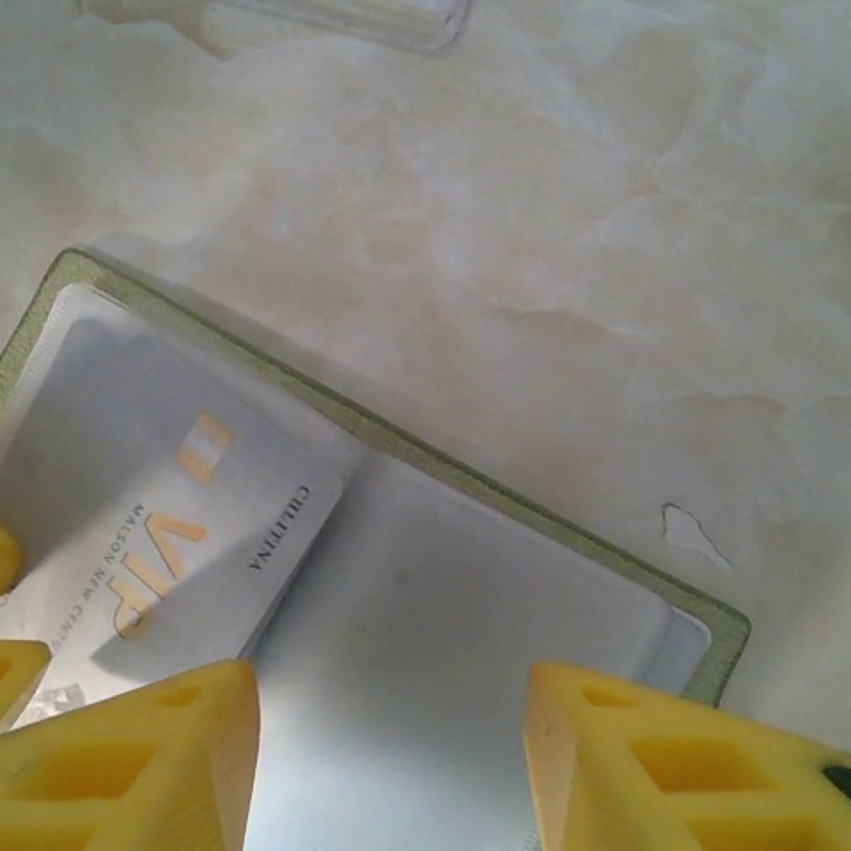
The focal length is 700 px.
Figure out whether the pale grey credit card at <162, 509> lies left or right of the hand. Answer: left
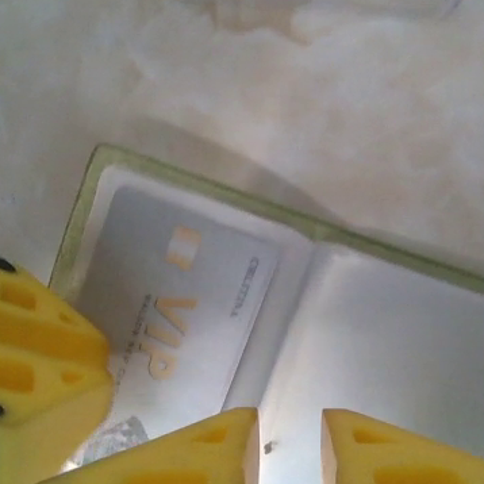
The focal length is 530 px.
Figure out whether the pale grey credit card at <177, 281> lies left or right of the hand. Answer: left
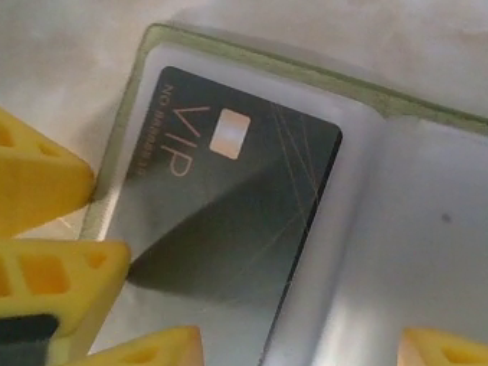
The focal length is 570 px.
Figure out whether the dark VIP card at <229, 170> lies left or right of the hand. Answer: left
